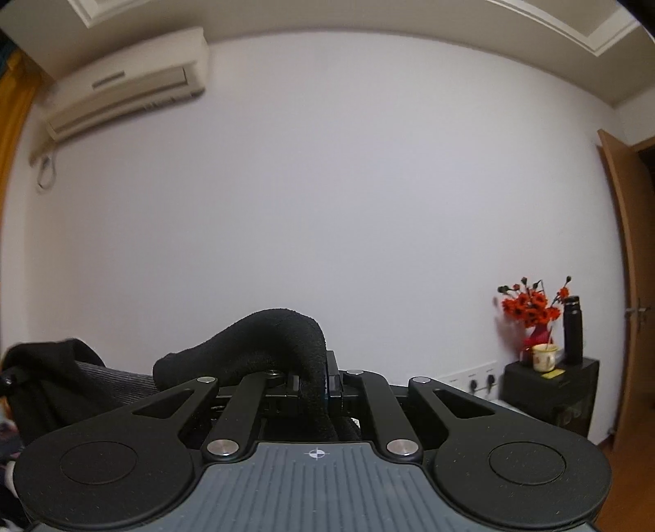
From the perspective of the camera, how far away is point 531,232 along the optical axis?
1.12 m

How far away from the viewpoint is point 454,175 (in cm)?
112.8

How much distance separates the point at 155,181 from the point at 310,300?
786mm

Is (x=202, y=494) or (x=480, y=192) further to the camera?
(x=480, y=192)

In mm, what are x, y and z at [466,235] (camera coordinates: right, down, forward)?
(632, -208, 1113)

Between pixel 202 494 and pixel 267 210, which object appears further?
pixel 267 210

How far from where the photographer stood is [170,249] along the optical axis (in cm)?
106.4

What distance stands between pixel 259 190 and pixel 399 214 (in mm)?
535

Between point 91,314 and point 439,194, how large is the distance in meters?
1.51

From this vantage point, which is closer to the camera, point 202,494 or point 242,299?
point 202,494

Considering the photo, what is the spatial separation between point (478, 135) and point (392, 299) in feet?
2.95

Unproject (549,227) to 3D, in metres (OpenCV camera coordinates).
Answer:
(1.158, -0.288, 1.125)

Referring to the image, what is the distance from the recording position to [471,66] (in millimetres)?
1162

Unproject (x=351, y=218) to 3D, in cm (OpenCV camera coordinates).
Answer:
(15.0, -25.2, 110.2)

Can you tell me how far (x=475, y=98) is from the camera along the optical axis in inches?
45.29

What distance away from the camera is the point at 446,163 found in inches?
44.49

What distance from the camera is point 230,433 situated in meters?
0.06

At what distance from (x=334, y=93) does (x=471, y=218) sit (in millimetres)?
789

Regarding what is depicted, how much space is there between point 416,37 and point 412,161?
2.772ft

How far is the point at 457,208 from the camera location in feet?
3.67

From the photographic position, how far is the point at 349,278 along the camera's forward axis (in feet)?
3.57
